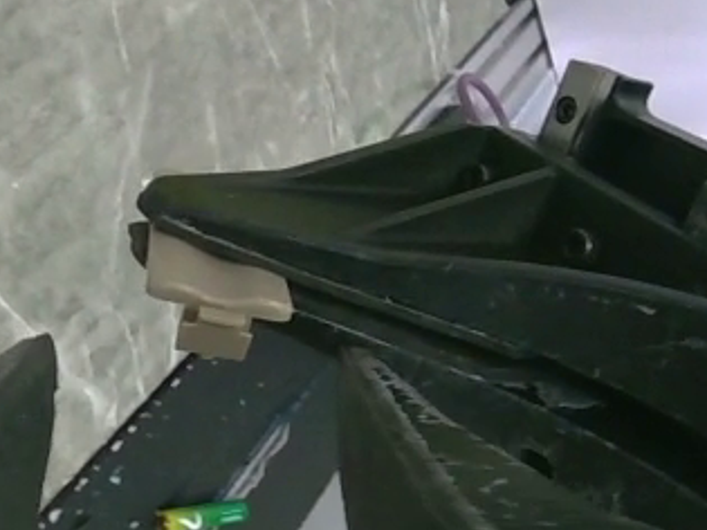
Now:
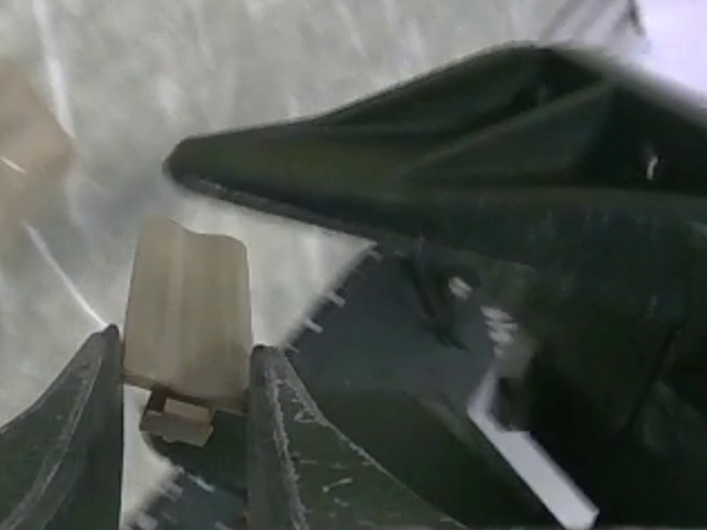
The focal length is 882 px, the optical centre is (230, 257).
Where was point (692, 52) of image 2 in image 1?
hidden
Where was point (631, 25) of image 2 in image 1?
[542, 58]
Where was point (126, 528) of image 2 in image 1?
[38, 519]
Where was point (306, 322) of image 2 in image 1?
hidden
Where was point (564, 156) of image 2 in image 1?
moved
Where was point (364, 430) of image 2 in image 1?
moved
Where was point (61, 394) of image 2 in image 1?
on the gripper
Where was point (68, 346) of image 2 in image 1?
out of view
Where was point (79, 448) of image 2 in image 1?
on the gripper
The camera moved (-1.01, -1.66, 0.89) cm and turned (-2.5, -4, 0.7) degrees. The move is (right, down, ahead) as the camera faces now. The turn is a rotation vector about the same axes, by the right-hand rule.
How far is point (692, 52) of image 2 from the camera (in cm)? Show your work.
Match in image 1: hidden, so can't triangulate
Estimated depth ≈ 68.9 cm
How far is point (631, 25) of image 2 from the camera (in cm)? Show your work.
Match in image 1: (542, 58)
Lens distortion: small
Without the rotation = (542, 58) rotated by (2.5, 4, -0.7) degrees = (614, 7)
Shift in y = 7 - 25 = -18 px
Pixels from centre = 7 - 257 = -250 px
Depth = (focal length * move down - pixels from centre * move ahead) / shift = (882 * (-1.66) - (-250) * 0.89) / (-18) = (-1464.12 - (-222.5)) / (-18) = -1241.62 / (-18) = 69.0 cm
